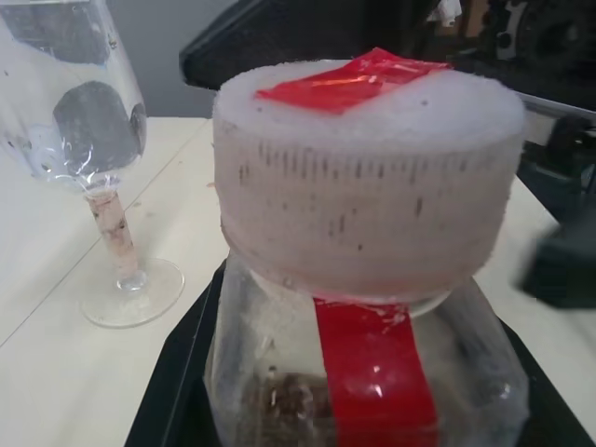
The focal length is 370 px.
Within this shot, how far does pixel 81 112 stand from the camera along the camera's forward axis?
0.574 feet

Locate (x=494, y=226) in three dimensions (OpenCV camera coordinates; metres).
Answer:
(0.033, 0.000, 0.062)

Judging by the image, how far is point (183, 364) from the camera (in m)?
0.06

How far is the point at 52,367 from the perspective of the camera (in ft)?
0.70

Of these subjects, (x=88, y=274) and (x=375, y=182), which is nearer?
(x=375, y=182)

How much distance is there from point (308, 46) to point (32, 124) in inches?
5.96

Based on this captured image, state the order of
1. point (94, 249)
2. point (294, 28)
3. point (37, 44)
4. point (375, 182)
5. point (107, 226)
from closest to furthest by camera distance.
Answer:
point (375, 182) < point (294, 28) < point (37, 44) < point (107, 226) < point (94, 249)

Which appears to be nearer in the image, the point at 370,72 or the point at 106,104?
the point at 370,72

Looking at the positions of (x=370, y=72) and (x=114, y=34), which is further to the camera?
(x=114, y=34)

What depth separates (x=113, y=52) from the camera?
171 millimetres

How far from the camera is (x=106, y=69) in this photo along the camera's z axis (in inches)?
6.74

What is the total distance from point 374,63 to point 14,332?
10.98 inches

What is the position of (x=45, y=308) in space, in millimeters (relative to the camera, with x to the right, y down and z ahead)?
(-176, 58, 252)

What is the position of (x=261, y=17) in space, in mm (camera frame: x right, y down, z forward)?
(-8, -46, 80)

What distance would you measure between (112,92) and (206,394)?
0.17 m

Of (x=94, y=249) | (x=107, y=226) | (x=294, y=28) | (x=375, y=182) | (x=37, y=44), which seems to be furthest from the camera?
(x=94, y=249)

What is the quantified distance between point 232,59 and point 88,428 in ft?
0.64

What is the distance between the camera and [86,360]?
0.713 ft

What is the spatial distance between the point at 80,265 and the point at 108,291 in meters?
0.05

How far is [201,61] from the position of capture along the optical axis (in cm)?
8.5

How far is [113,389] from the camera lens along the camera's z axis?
20.2 centimetres

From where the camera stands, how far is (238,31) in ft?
0.27

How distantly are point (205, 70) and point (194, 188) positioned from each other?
0.32 m
